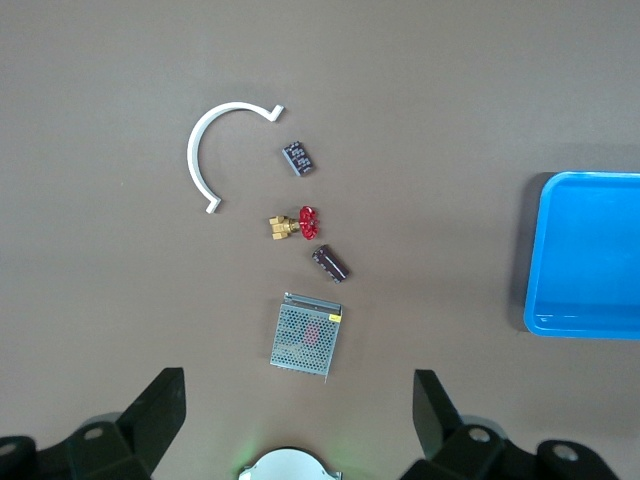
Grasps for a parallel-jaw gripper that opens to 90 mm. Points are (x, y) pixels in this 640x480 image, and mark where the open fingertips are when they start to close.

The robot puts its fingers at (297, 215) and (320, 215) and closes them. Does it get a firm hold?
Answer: Yes

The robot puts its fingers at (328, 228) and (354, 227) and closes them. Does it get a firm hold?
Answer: No

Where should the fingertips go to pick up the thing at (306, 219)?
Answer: [[307, 241], [310, 200]]

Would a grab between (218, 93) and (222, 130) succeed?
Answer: Yes

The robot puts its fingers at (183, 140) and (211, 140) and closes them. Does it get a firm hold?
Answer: Yes

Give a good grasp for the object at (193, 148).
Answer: [[193, 122], [210, 134]]

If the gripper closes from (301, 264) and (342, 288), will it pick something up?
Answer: No

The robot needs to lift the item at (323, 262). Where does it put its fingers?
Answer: [[320, 270], [341, 252]]

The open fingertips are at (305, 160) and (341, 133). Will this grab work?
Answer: No

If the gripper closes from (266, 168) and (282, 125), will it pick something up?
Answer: No

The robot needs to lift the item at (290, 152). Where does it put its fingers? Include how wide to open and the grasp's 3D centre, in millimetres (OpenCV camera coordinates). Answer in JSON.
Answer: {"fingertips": [[286, 167], [311, 149]], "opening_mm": 48, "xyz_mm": [-38, -133, 604]}

